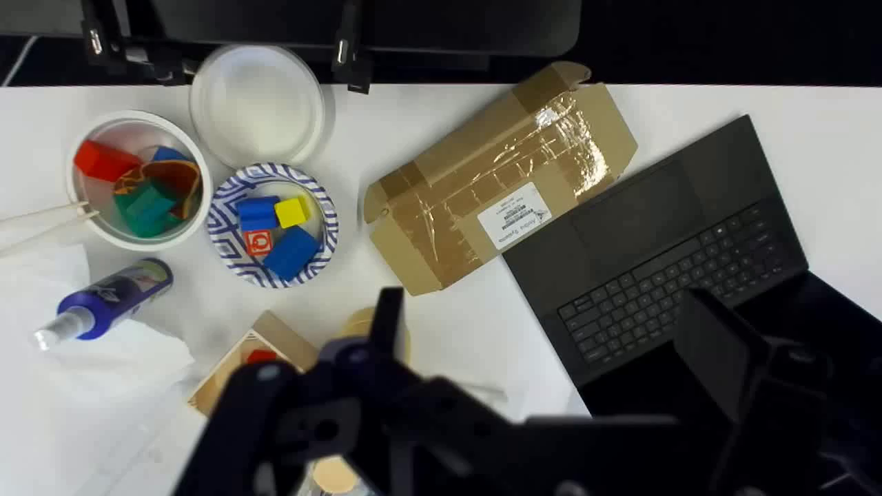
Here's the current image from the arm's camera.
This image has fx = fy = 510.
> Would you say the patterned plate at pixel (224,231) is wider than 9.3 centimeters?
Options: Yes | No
Yes
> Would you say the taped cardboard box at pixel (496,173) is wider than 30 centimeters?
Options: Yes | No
No
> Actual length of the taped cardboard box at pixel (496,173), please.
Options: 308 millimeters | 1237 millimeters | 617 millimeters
308 millimeters
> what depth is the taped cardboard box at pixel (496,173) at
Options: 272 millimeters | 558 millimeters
558 millimeters
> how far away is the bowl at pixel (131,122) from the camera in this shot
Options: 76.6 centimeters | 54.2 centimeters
54.2 centimeters
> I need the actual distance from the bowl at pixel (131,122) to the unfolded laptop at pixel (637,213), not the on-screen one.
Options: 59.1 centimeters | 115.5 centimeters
59.1 centimeters
